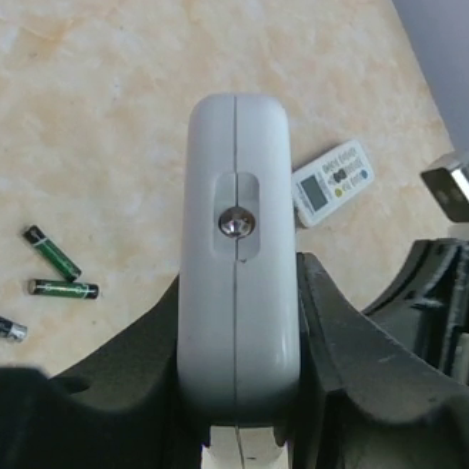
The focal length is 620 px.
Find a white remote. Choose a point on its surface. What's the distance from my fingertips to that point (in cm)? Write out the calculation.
Where the fingertips would meet: at (255, 268), depth ≈ 14.9 cm
White remote: at (331, 180), depth ≈ 57.6 cm
Ahead = object depth - fingertip depth = 57.6 - 14.9 = 42.7 cm
Right of the fingertips ≈ 7.1 cm
Down from the fingertips ≈ -2.7 cm
Total distance = √(ahead² + right² + down²) = √(42.7² + 7.1² + (-2.7)²) = 43.4 cm
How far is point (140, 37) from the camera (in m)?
0.50
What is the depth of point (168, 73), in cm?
51.2
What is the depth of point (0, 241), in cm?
37.1
